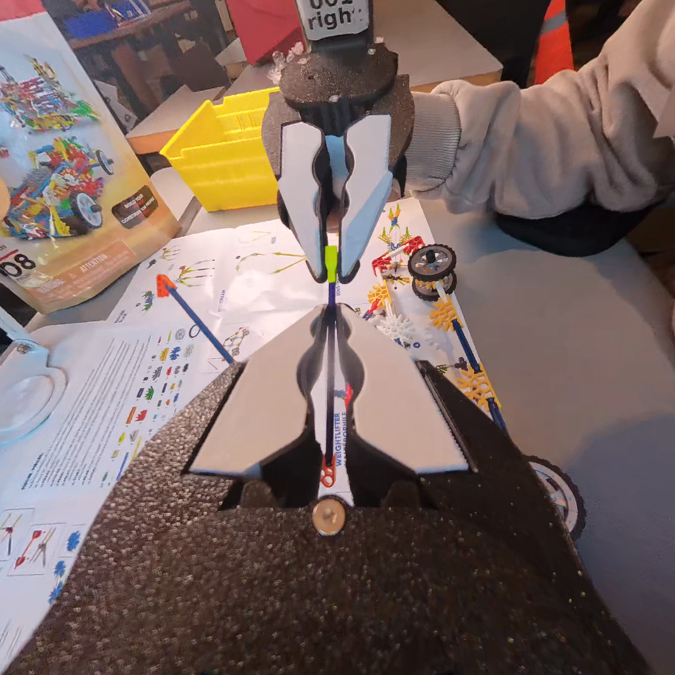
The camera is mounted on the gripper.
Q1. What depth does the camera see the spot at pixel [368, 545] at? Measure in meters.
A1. It's roughly 0.048 m from the lens.

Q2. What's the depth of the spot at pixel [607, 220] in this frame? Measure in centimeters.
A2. Its depth is about 30.3 cm.

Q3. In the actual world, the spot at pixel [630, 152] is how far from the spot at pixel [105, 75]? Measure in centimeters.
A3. Around 370.7 cm.

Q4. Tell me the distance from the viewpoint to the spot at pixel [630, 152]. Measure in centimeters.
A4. The spot at pixel [630, 152] sits about 25.9 cm away.

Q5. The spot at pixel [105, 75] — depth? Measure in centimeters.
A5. Maybe 239.5 cm.

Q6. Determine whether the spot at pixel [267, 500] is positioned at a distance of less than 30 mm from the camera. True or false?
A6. false

